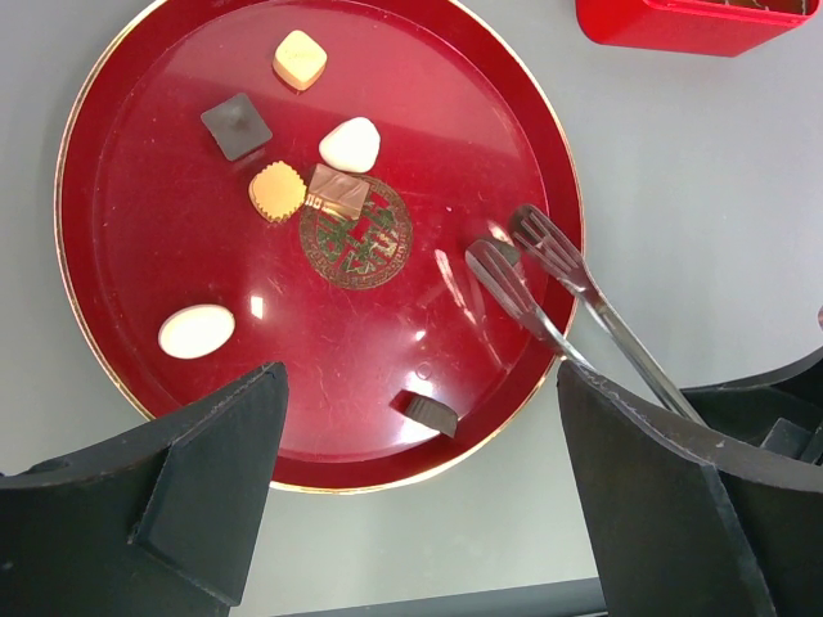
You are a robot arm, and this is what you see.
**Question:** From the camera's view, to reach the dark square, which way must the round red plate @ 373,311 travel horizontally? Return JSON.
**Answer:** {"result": "left"}

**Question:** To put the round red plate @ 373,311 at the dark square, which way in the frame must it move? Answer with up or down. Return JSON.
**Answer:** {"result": "up"}

